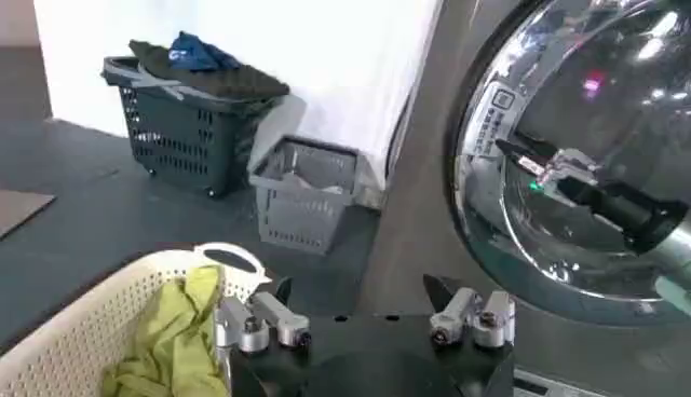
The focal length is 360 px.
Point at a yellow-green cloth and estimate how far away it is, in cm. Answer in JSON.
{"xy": [166, 368], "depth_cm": 57.2}
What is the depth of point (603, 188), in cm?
42.4
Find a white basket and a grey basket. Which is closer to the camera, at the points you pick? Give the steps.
White basket: at (54, 366), depth ≈ 46.3 cm
Grey basket: at (288, 187), depth ≈ 94.7 cm
Compare the depths: 46.3 < 94.7
Answer: white basket
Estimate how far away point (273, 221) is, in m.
1.016
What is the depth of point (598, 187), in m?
0.425
